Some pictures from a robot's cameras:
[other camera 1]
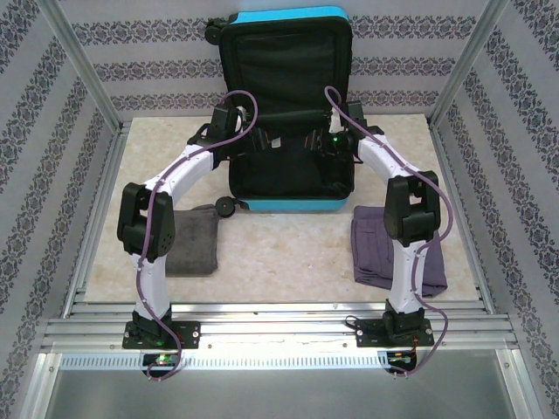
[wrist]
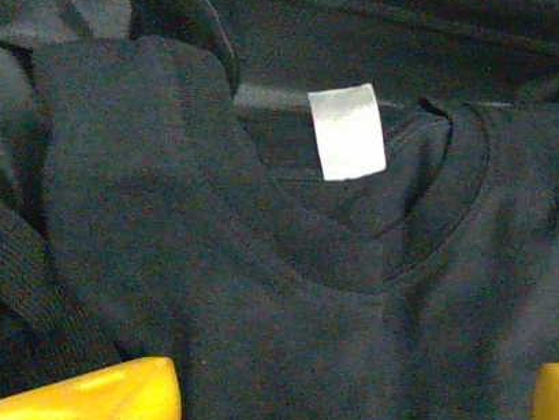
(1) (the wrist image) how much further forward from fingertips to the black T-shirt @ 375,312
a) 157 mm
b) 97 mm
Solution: b) 97 mm
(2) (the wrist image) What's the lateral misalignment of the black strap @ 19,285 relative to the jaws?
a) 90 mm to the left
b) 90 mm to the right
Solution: a) 90 mm to the left
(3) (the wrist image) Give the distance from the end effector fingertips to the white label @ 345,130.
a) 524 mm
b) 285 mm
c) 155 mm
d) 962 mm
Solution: c) 155 mm
